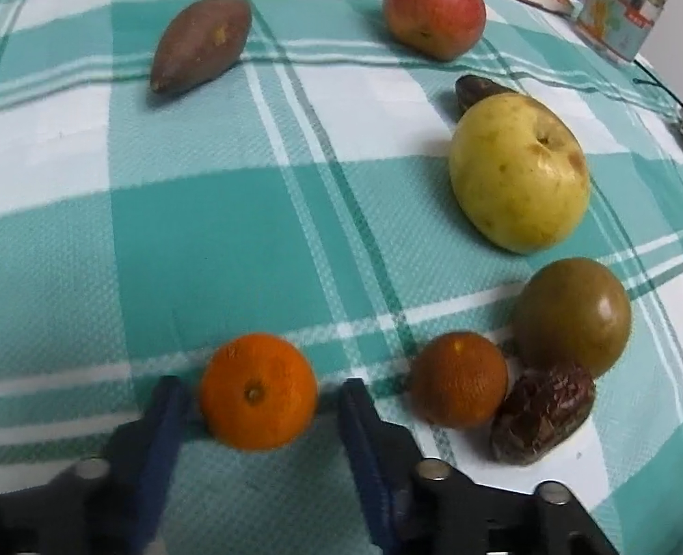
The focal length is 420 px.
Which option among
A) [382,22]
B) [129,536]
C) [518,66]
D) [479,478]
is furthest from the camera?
[518,66]

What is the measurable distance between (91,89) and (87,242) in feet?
0.32

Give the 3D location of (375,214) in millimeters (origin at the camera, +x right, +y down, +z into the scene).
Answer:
(14, -25, 170)

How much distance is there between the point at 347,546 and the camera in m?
0.11

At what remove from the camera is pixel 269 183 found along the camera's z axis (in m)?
0.16

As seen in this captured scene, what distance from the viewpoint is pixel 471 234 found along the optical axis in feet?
0.59

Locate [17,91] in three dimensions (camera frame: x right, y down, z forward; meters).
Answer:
(-0.168, -0.103, 0.160)

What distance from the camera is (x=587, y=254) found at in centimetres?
19.8

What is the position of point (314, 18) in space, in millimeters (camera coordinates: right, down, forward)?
(-11, -172, 244)

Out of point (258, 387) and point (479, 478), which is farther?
point (479, 478)

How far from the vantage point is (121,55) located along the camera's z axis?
18.7 cm

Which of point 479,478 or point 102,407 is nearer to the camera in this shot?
point 102,407

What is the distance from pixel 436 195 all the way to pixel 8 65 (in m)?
0.25

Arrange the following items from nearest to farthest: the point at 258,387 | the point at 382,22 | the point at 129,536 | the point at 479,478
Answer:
1. the point at 129,536
2. the point at 258,387
3. the point at 479,478
4. the point at 382,22

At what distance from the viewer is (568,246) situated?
0.642ft

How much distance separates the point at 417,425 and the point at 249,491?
0.06 meters

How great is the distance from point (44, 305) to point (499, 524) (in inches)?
5.79

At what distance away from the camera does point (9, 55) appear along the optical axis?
6.86 inches

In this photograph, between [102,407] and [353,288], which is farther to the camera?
[353,288]

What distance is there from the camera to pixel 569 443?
14.4 cm

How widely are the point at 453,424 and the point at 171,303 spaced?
0.10 metres

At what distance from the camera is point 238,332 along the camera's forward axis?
13.2 centimetres

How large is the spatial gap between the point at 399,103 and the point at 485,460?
17.6 centimetres
